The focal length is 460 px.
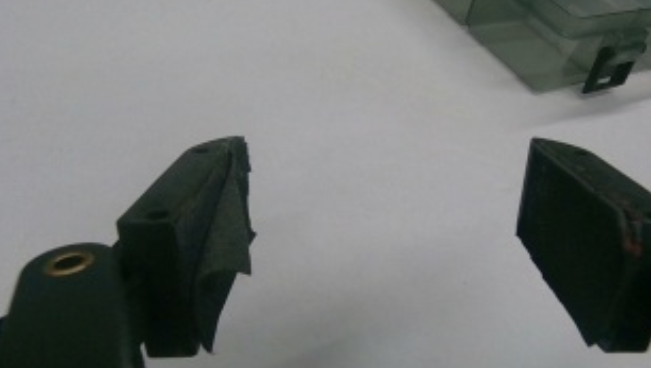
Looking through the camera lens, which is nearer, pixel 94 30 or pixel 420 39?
pixel 94 30

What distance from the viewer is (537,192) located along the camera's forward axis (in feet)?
0.318

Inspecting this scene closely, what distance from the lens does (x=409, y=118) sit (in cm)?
20.1

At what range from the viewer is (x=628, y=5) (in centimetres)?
21.3

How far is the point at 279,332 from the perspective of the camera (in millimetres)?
130

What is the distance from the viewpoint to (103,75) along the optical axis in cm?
19.9

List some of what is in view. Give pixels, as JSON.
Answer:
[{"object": "compartment box", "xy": [592, 9]}]

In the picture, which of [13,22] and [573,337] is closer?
[573,337]

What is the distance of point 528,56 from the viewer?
0.223 meters

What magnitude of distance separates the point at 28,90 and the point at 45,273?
14.7 cm

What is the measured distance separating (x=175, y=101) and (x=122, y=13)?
0.072m

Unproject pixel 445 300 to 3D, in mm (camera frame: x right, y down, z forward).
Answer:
(38, 37, 142)

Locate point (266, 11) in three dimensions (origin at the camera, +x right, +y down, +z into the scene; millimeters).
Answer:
(-30, -91, 249)

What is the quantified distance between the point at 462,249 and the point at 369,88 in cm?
9.2

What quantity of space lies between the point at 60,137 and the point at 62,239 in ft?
0.153

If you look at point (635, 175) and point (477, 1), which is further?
point (477, 1)

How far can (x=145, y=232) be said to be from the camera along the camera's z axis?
7.3cm

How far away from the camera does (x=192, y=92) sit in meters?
0.197
